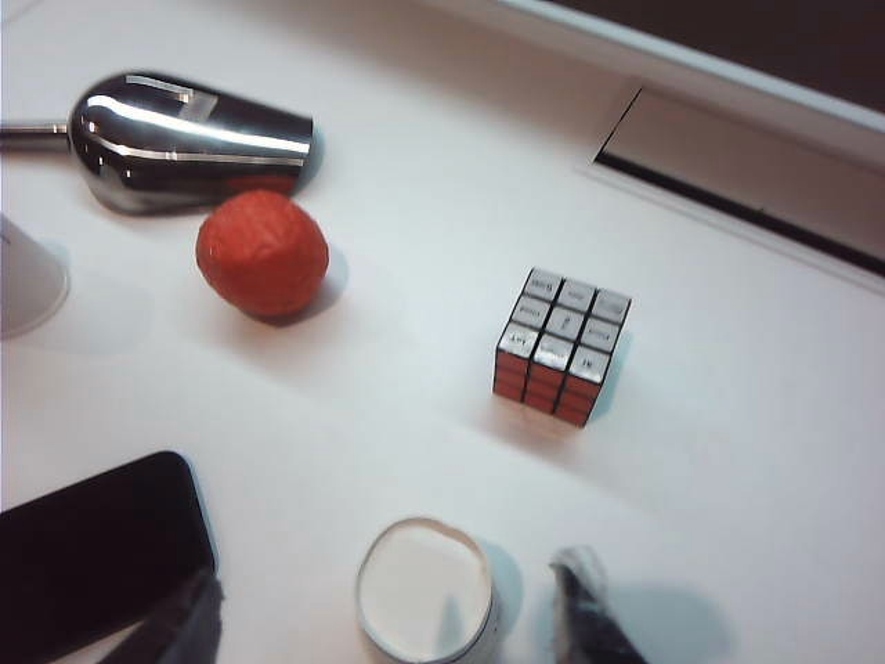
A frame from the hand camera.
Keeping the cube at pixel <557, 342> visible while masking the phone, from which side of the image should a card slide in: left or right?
left
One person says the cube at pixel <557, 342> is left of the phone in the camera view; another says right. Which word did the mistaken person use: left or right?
left
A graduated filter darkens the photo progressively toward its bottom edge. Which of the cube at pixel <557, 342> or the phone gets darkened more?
the phone
